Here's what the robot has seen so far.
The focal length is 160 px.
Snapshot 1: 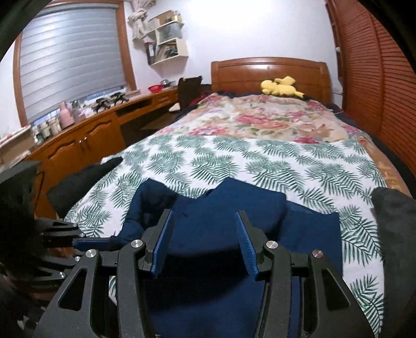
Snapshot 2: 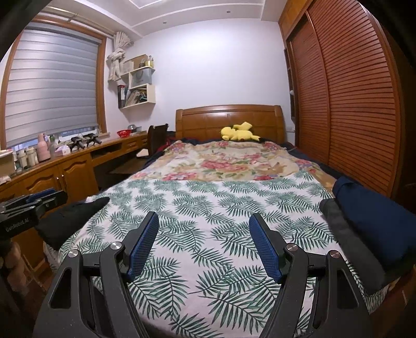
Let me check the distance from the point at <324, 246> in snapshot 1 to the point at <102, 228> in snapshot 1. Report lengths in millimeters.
492 millimeters.

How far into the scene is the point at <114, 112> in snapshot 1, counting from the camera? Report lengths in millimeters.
1202 millimeters.

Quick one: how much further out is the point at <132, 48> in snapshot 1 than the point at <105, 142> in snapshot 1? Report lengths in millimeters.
354 millimeters.

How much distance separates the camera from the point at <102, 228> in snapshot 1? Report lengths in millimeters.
329 millimeters.

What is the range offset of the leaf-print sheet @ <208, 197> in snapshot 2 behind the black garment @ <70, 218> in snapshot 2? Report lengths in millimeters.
268 millimeters.

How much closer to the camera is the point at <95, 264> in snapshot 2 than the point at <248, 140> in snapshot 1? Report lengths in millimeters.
636 millimeters.

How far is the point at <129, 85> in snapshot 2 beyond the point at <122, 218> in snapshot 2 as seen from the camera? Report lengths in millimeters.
1417 millimeters.

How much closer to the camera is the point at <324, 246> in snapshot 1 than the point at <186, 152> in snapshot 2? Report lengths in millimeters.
1539 millimeters.

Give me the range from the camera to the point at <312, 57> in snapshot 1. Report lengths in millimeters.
1178 millimeters.

